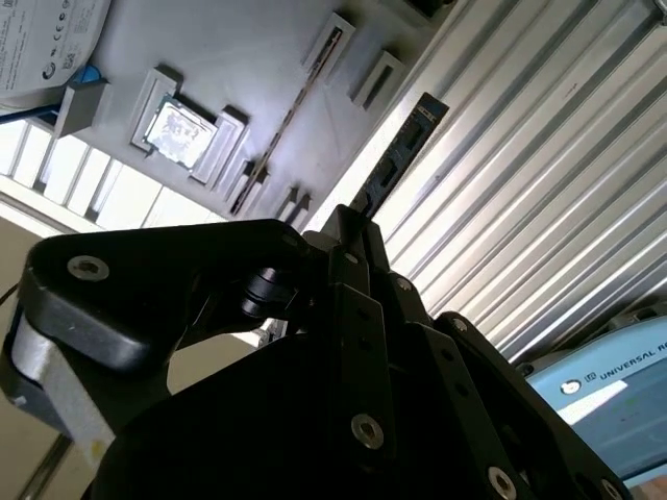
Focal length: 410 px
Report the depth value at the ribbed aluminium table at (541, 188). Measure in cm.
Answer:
30.6 centimetres
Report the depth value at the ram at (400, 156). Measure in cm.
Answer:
14.8 centimetres
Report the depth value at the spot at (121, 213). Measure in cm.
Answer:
31.2 centimetres
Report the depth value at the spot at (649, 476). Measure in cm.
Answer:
42.4 centimetres
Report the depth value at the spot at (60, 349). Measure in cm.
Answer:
6.8 centimetres
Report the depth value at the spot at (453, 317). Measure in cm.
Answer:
12.0 centimetres
